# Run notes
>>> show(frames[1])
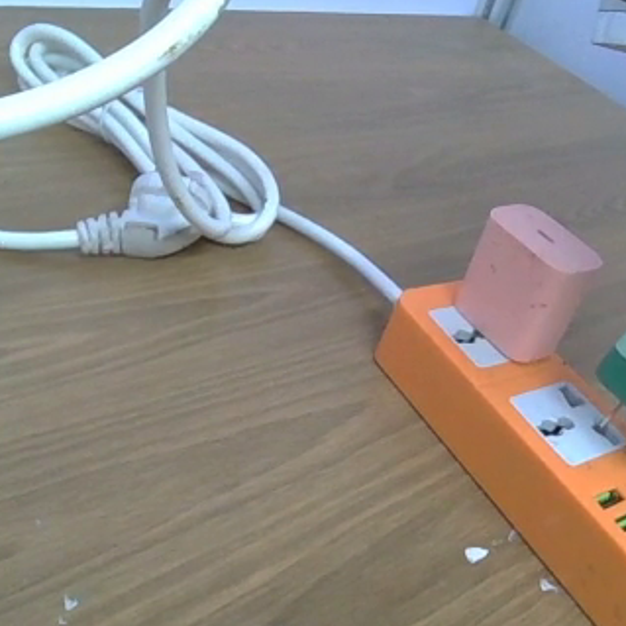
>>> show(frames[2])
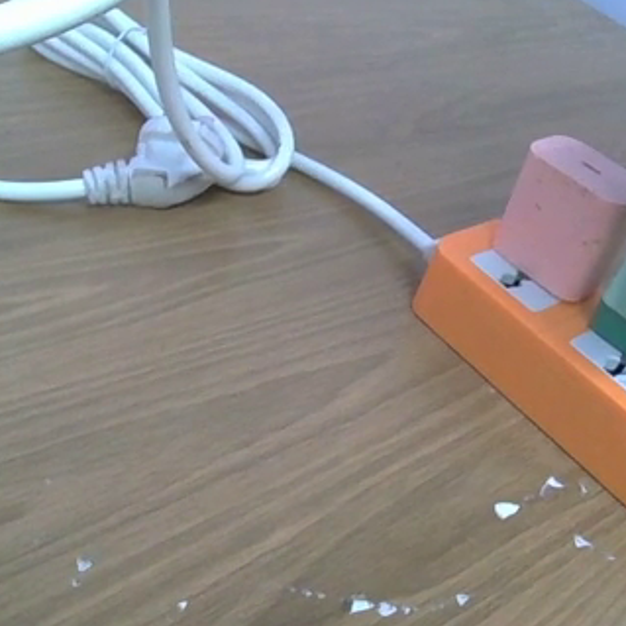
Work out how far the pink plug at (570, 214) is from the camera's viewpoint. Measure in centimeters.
25.6 cm.
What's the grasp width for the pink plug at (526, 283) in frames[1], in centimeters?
4.3 cm.
